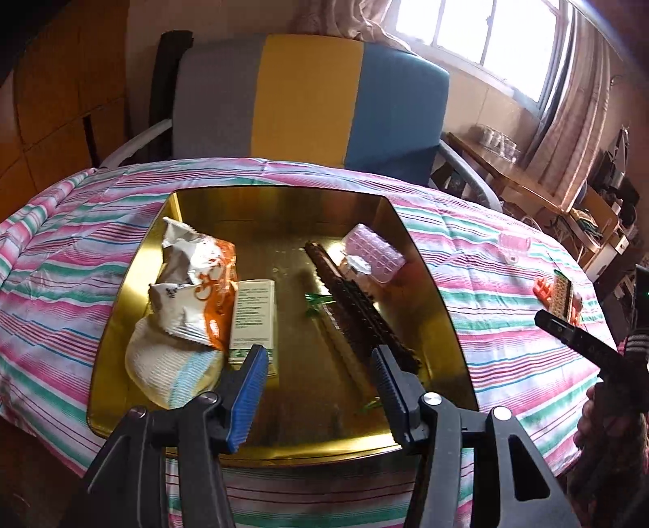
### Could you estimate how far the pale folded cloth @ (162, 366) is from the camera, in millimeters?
140 millimeters

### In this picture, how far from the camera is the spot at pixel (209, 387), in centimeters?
16 centimeters

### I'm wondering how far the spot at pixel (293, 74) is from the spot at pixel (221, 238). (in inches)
32 inches

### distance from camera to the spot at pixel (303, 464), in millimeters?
141 millimeters

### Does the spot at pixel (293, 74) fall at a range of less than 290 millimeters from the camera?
no

